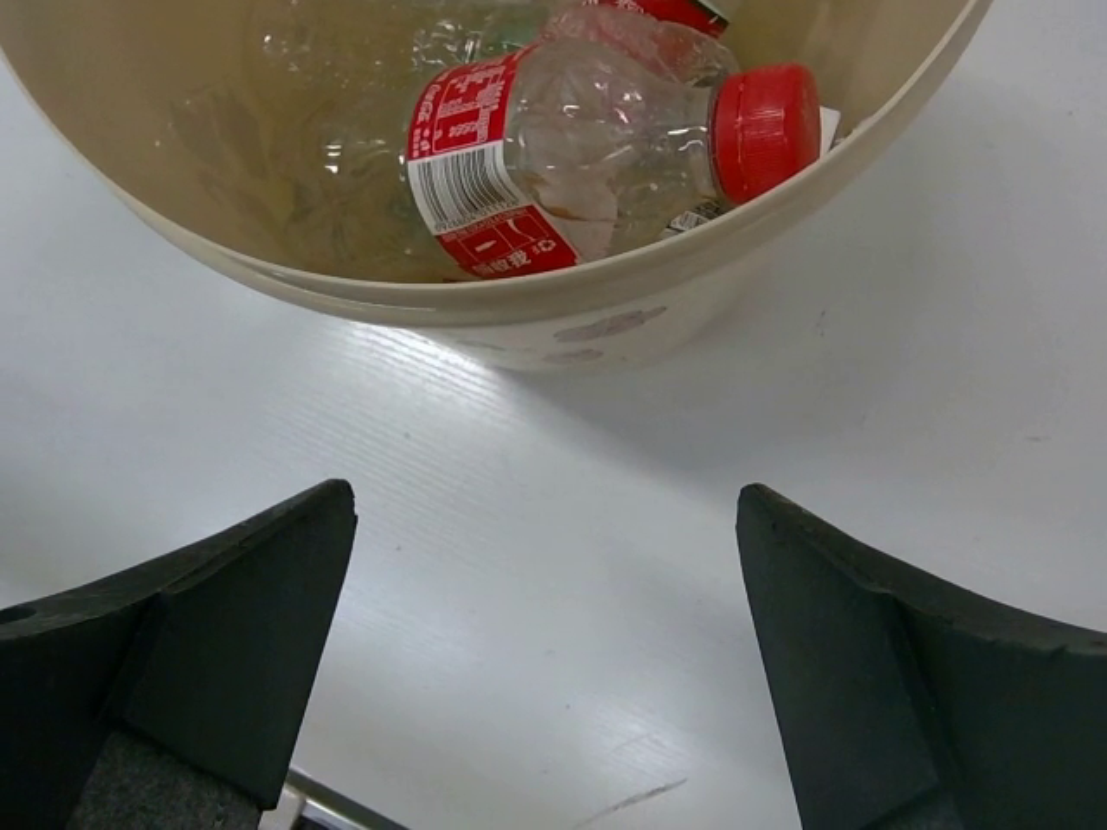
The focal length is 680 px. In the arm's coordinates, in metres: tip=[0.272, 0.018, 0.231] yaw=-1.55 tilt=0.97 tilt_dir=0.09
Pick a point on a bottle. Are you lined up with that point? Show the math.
Bottle: pixel (556, 154)
Spot straight below the gripper: (603, 484)
Error right in the image ≈ 0.003 m
Error up in the image ≈ 0.080 m
Image right, in the arm's axes = (cos(yaw), sin(yaw)) = (cos(-1.55), sin(-1.55)) = (0.021, -1.000)
Image up, in the arm's axes = (-sin(yaw), cos(yaw)) = (1.000, 0.021)
Move = error right · image right + error up · image up = 0.003 · (0.021, -1.000) + 0.080 · (1.000, 0.021) = (0.080, -0.001) m
New position = tip + move = (0.272, 0.018) + (0.080, -0.001) = (0.352, 0.017) m
Length of the move = √(0.080² + (-0.001)²) = 0.080 m
Lined up (within 0.02 m)? 0.080 ≥ 0.02, so no
